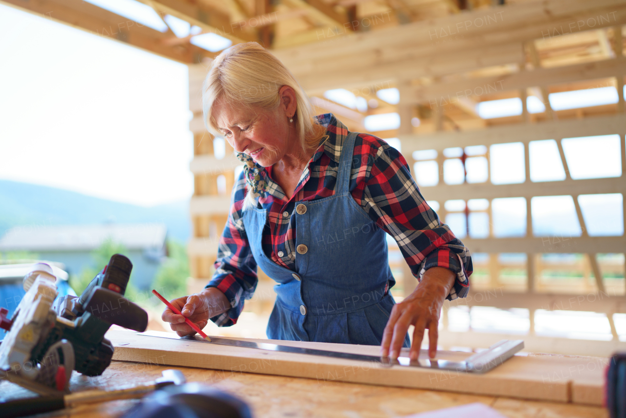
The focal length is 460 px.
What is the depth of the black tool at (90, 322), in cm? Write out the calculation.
Edge pixels: (33, 360), (131, 262)
Physical span across the view ≈ 28.7 cm
Apparent span = √((131 - 33)² + (360 - 262)²) = 139 px
Depth = focal length · physical span / apparent span = 460 · 28.7 / 139 = 95.0 cm
